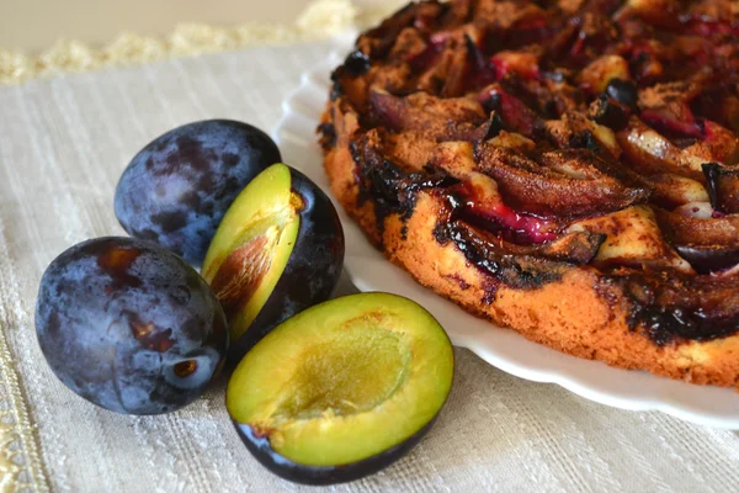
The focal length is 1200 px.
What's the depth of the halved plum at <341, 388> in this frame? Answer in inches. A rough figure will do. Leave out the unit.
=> 10
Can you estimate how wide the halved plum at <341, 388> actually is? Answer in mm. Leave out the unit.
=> 38
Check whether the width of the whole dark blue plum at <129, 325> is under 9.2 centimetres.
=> yes
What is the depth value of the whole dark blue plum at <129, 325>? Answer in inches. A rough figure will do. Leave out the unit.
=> 10
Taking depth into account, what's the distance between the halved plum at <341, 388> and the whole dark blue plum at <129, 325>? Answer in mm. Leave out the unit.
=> 48
